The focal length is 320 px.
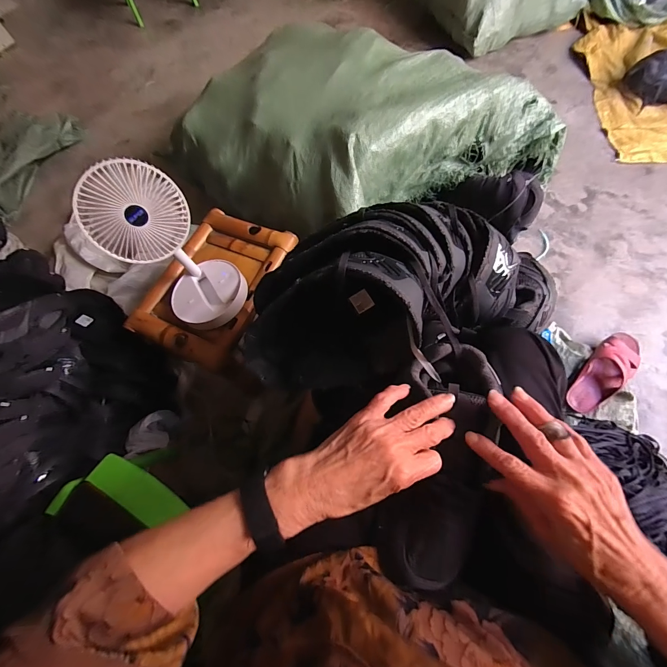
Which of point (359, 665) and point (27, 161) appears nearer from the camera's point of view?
point (359, 665)

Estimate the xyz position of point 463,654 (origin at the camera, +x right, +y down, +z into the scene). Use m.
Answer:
(0.099, 0.246, 0.249)

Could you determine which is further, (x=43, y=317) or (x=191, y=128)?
(x=191, y=128)

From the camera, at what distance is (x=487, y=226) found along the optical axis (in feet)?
1.414

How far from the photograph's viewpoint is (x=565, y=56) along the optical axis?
54.87 inches

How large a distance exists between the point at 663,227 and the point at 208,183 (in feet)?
4.584

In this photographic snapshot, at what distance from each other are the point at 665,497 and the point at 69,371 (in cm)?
125.9

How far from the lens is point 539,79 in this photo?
1.358m

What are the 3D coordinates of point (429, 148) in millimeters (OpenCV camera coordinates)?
(229, -443, 776)

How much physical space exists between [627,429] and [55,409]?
4.168 feet

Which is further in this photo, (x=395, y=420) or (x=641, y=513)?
(x=641, y=513)

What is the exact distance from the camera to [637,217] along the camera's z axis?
3.277ft

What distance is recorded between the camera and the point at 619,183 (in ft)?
3.514

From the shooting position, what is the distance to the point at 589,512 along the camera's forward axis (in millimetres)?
254

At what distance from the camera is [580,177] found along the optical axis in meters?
1.073

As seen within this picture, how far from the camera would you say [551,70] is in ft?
4.538

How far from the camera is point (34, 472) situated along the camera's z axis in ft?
2.069

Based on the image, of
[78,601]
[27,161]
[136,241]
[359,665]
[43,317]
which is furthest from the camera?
[27,161]

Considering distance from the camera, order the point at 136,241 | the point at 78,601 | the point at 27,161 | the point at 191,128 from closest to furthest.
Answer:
the point at 78,601 → the point at 136,241 → the point at 191,128 → the point at 27,161

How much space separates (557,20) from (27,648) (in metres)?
2.322

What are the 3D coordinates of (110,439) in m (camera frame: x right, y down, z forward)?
(-0.538, 0.255, 0.783)

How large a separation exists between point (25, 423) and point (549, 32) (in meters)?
2.422

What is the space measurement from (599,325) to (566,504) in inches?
32.19
